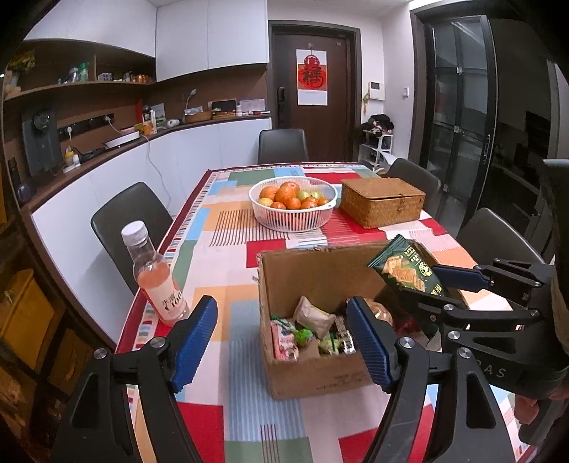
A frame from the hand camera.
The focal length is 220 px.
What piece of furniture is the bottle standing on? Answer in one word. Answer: Table
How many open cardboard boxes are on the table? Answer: One
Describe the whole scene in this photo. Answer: A black robotic gripper holds a dark packet with a green design above an open cardboard box of packaged items on a table with a colourful checked covering. A bottle, a basket of orange fruit and a woven box are also on the table. Chairs stand around it, with white cabinets, a long counter and a dark door behind.
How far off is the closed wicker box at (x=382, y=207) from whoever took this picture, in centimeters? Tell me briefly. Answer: 55 centimetres or so.
